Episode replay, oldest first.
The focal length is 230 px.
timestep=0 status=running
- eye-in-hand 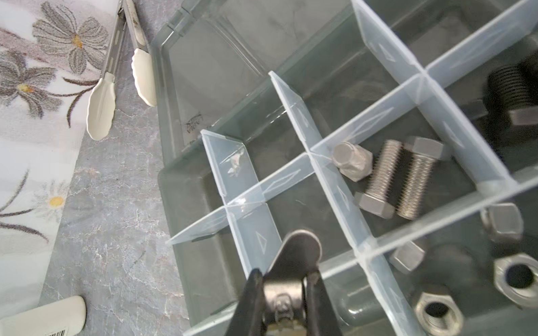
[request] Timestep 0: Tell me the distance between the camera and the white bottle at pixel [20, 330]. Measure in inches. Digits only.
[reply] 12.7
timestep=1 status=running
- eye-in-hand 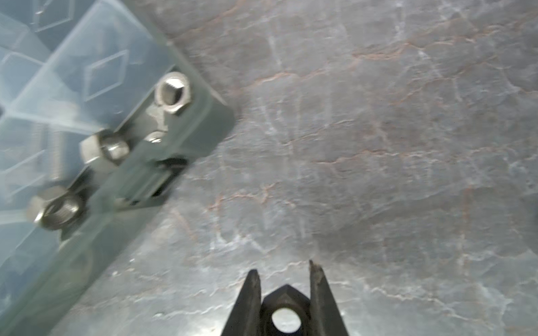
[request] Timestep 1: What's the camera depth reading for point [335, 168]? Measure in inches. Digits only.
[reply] 5.2
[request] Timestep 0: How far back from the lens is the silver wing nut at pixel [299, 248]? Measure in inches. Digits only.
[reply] 3.6
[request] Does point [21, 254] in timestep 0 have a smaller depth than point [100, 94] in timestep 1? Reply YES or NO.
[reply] NO
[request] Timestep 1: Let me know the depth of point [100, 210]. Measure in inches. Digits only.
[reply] 4.5
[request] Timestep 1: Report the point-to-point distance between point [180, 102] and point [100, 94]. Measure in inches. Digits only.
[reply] 1.7
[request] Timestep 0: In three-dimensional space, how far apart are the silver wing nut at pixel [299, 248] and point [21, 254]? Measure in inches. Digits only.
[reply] 24.0
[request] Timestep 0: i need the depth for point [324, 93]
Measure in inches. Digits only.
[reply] 7.6
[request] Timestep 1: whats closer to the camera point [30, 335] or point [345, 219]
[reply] point [345, 219]
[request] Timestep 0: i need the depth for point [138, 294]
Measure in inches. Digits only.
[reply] 12.4
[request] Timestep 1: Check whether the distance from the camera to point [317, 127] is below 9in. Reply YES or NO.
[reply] YES
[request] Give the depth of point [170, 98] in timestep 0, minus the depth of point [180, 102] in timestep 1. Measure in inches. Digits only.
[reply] 5.9
